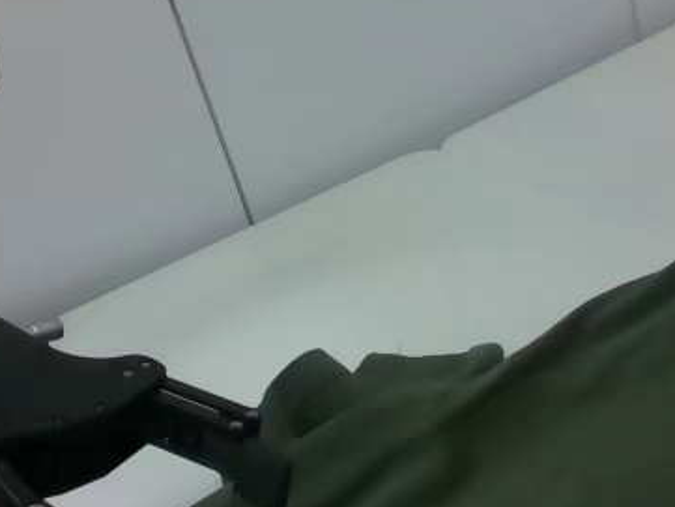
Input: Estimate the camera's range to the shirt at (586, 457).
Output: about 493 mm
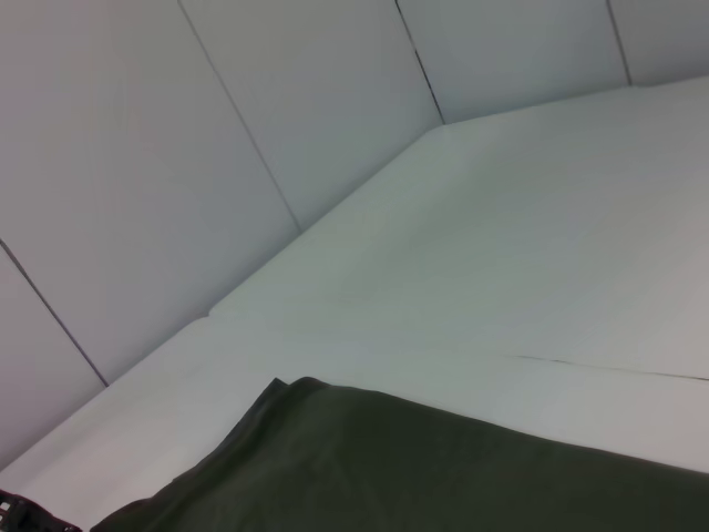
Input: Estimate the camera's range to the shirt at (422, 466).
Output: about 487 mm
